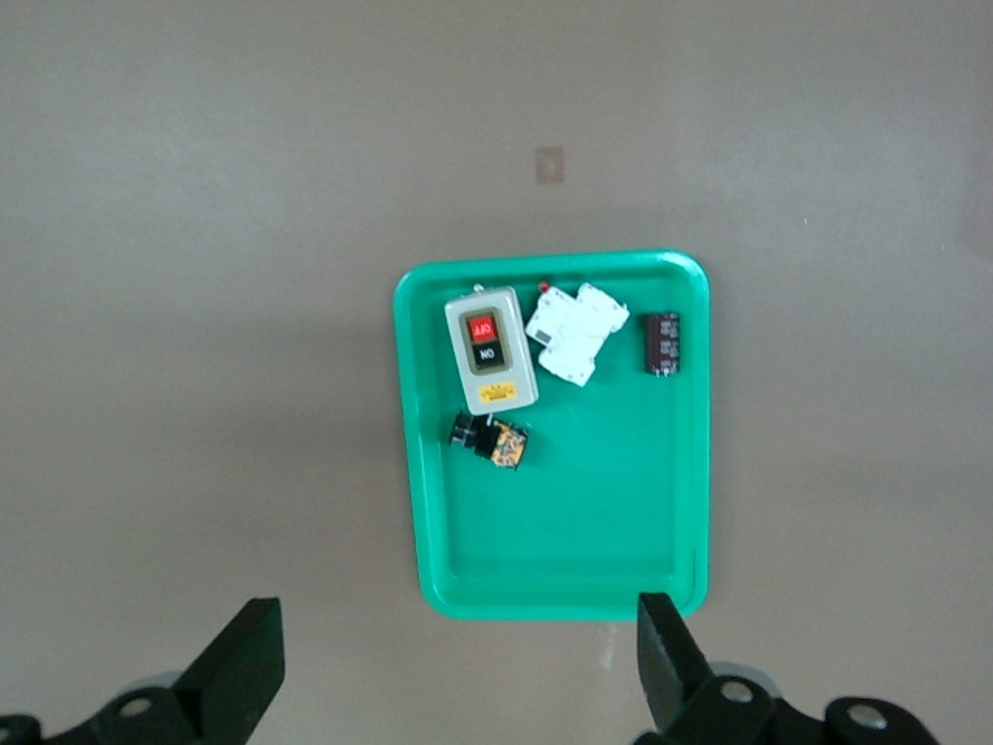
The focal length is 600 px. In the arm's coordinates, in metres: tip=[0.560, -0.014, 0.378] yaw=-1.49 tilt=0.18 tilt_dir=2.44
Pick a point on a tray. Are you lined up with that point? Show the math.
Tray: at (598, 523)
Spot straight below the gripper: (542, 362)
Offset right in the image ~ 0.048 m
Offset up in the image ~ -0.158 m
Image right, in the arm's axes = (cos(yaw), sin(yaw)) = (cos(-1.49), sin(-1.49)) = (0.081, -0.997)
Image up, in the arm's axes = (-sin(yaw), cos(yaw)) = (0.997, 0.081)
Move = offset right * image right + offset up * image up = 0.048 * (0.081, -0.997) + (-0.158) * (0.997, 0.081) = (-0.154, -0.061) m
New position = tip + move = (0.560, -0.014) + (-0.154, -0.061) = (0.406, -0.075) m
Distance to move = sqrt((-0.154)**2 + (-0.061)**2) = 0.166 m
Lined up (within 0.02 m)? 0.166 >= 0.02, so no
